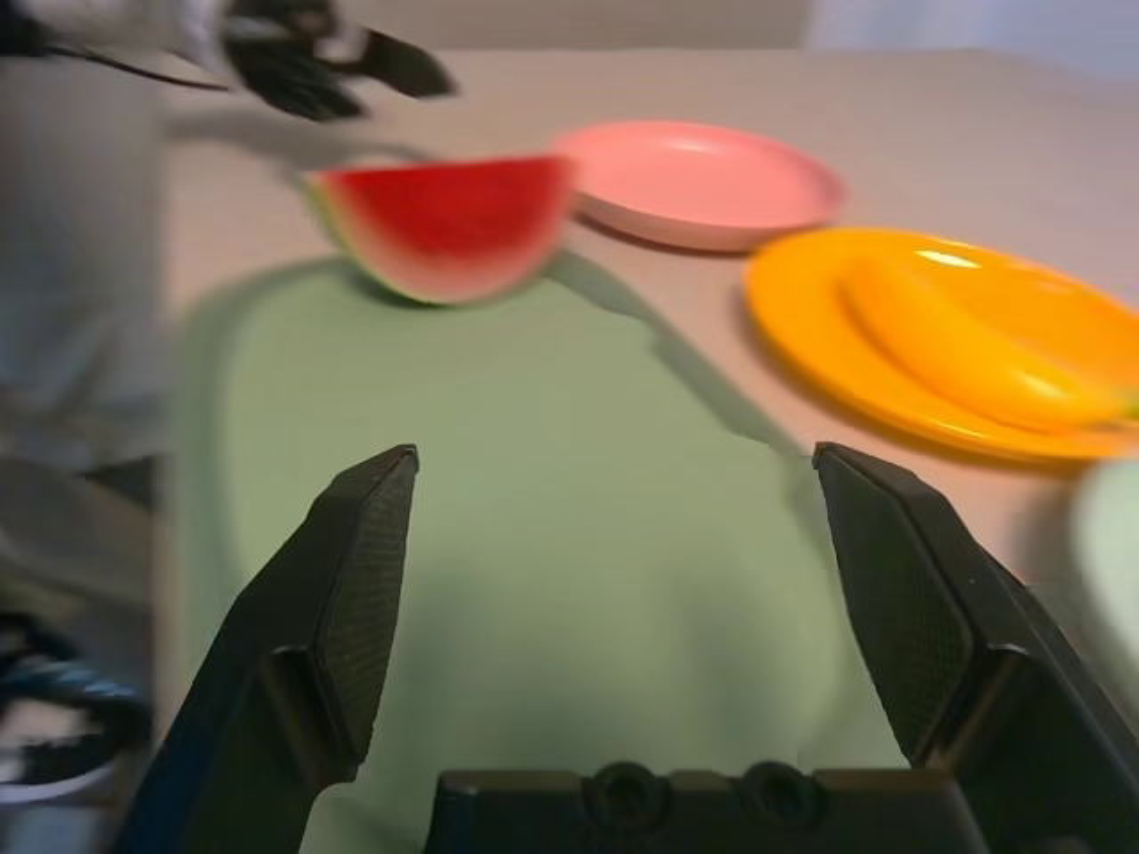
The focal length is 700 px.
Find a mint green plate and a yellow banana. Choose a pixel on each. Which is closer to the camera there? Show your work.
Mint green plate: pixel (623, 595), depth ≈ 21.3 cm
Yellow banana: pixel (944, 346), depth ≈ 28.7 cm
Compare the depths: 21.3 < 28.7
Answer: mint green plate
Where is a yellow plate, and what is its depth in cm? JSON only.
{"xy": [1042, 306], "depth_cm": 34.1}
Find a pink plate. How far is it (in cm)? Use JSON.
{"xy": [686, 185], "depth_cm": 46.0}
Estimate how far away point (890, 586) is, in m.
0.100
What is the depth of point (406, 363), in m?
0.290
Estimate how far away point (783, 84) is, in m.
0.683
